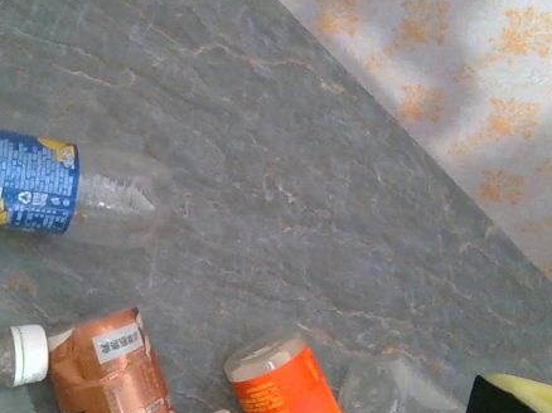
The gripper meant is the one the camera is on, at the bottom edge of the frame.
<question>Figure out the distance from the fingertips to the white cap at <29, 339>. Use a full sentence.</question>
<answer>The gap from the gripper tips to the white cap at <29, 339> is around 18.8 centimetres.</answer>
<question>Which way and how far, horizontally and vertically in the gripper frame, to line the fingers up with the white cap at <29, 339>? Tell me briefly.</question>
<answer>You'd move 9.9 centimetres left and 9.4 centimetres down.</answer>
